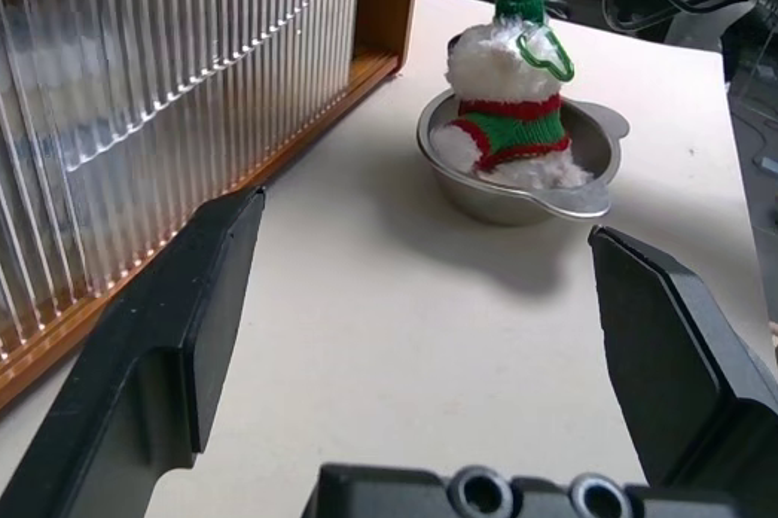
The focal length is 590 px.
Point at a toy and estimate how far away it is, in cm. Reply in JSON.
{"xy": [508, 66], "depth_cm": 31.2}
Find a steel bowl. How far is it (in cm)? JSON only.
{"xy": [597, 127], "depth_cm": 35.3}
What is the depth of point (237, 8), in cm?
25.6
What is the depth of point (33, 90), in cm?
17.7
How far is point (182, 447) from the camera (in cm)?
7.6
